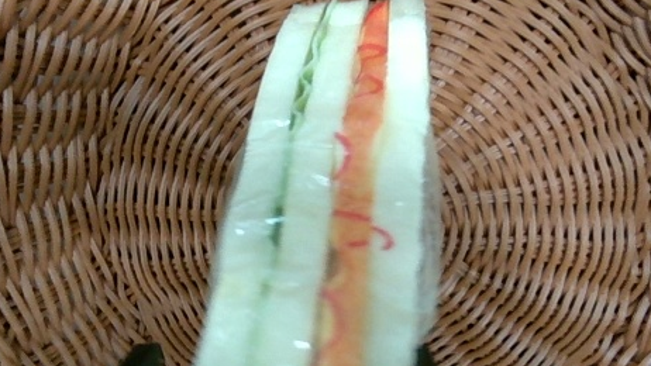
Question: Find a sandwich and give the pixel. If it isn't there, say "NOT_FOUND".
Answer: (x=321, y=269)

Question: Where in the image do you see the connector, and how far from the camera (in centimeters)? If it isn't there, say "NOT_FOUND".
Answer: NOT_FOUND

